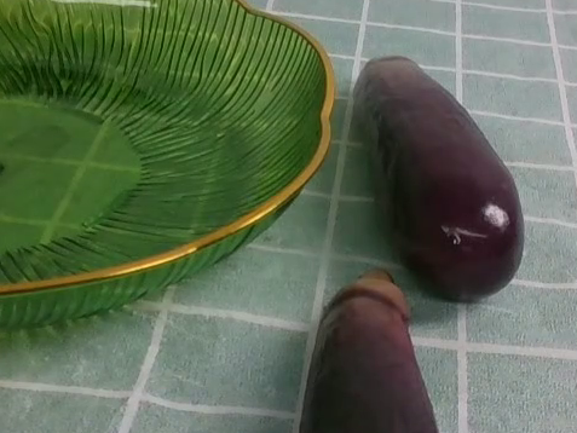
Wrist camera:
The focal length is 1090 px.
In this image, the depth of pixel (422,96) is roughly 41.4 cm.
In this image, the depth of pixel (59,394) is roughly 31.6 cm.
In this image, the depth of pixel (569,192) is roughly 42.4 cm.
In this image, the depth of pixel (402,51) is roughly 52.1 cm.
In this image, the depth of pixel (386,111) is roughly 41.1 cm.
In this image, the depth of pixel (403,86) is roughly 42.6 cm.
